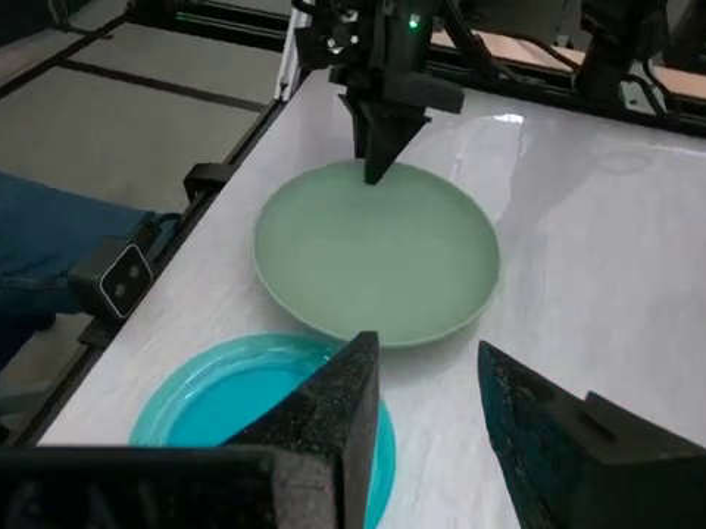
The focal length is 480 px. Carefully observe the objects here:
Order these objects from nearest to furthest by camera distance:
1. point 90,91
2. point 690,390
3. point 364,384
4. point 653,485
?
point 653,485
point 364,384
point 690,390
point 90,91

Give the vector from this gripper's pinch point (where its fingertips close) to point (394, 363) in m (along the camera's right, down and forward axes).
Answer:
(0.014, 0.050, 0.226)

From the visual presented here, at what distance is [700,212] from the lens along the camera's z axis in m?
0.453

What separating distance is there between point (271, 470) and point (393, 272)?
13.62 inches

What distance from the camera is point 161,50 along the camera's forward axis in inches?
92.54

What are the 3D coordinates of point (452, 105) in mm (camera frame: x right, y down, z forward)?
(73, -116, 345)

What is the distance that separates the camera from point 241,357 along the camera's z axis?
0.323 m

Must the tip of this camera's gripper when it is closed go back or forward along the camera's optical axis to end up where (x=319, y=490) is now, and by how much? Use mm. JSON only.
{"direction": "back", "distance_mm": 56}

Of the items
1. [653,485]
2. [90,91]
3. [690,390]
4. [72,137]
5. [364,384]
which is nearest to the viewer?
[653,485]

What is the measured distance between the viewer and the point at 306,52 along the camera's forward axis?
37.1cm

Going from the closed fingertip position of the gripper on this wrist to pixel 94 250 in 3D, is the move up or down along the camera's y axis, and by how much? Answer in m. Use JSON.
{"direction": "up", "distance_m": 0.029}

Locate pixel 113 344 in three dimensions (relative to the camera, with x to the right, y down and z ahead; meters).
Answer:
(-0.163, 0.055, 0.335)

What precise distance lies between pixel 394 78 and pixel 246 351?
8.49 inches

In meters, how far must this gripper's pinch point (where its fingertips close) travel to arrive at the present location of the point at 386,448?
0.203

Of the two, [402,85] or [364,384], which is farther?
[402,85]

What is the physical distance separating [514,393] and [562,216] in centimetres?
40.4

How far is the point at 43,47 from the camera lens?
2333 millimetres

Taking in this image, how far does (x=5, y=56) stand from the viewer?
2.245 m

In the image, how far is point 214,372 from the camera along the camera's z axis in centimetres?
31.8

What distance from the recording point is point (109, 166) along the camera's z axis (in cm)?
174.9

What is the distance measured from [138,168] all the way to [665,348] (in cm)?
176.7

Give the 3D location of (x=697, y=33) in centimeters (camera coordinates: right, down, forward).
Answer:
(170.3, -114.5, 226.3)

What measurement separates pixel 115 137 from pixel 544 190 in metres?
1.821

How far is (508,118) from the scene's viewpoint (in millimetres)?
547

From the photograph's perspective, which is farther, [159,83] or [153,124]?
[159,83]

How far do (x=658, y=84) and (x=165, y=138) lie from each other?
172.9 cm
